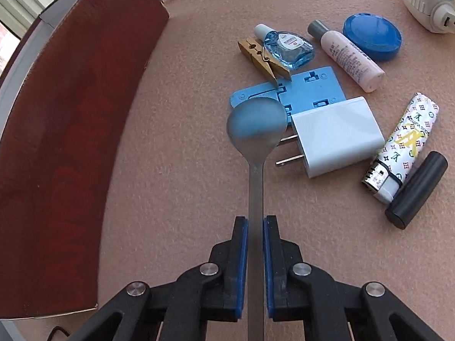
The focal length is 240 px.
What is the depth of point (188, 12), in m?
0.220
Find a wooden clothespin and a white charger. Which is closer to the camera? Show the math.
Wooden clothespin: at (268, 65), depth ≈ 15.3 cm
White charger: at (338, 135), depth ≈ 12.1 cm
Depths: 12.1 < 15.3
Closer: white charger
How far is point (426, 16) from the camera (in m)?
0.140
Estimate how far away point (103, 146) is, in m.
0.161
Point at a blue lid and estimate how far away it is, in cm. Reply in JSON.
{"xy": [372, 33], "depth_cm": 15.0}
